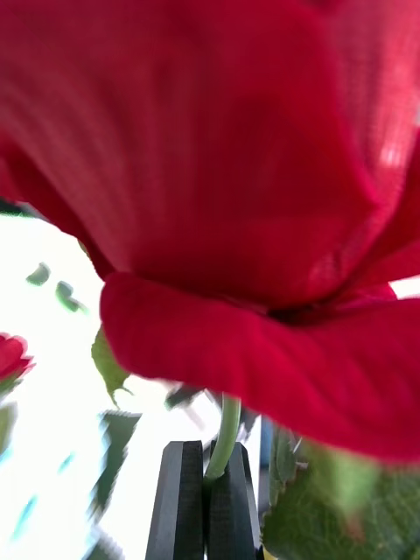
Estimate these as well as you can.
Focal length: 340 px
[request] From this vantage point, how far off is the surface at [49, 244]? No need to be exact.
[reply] about 72 cm
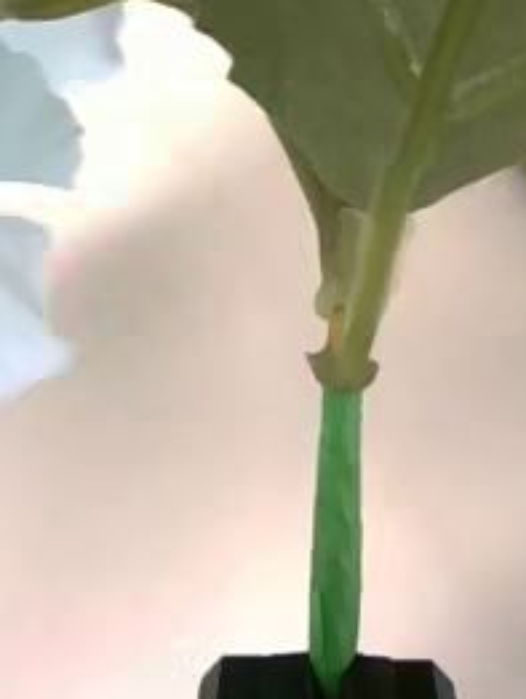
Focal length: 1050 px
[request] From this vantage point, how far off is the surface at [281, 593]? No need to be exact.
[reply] about 24 cm
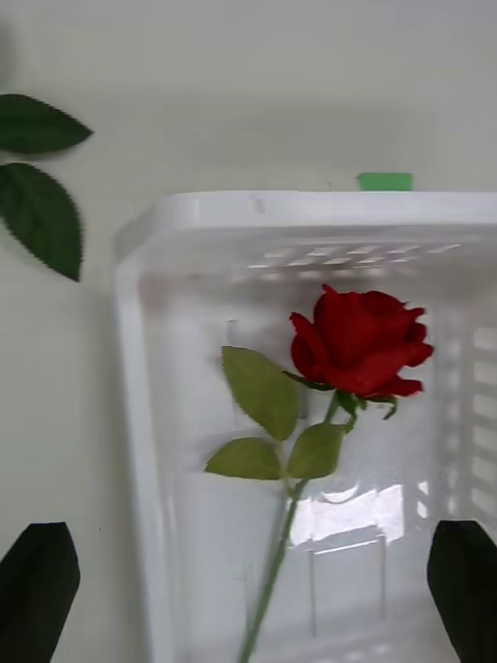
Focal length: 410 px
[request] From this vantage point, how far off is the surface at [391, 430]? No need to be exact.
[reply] about 31 cm
